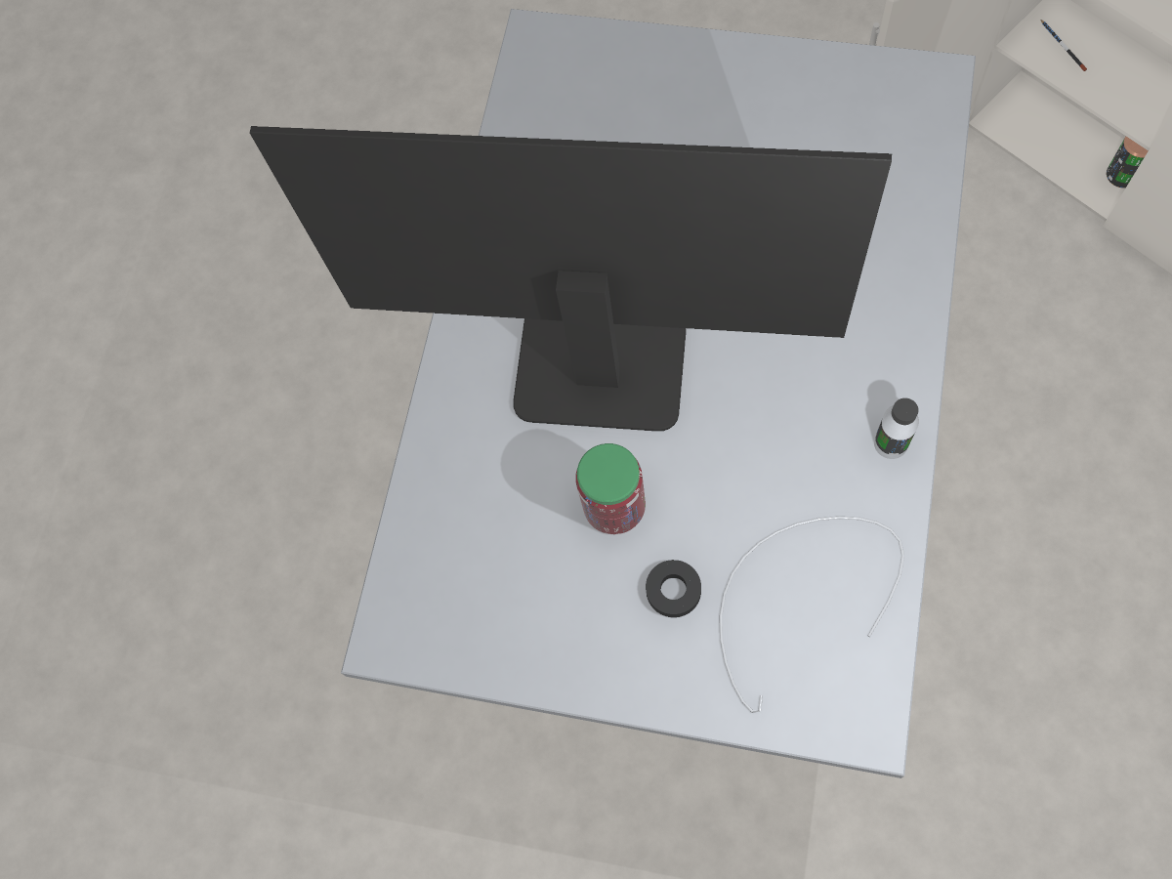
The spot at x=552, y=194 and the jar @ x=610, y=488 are 0.37 m apart.
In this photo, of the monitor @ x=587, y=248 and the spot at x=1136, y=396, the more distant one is the spot at x=1136, y=396.
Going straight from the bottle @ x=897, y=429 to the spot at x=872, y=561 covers 0.17 m.
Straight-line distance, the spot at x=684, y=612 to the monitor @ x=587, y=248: 0.47 m.
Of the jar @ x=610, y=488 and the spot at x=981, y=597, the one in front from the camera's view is the jar @ x=610, y=488.
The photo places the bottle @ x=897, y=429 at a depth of 1.48 m.
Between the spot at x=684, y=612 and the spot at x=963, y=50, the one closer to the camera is the spot at x=684, y=612.
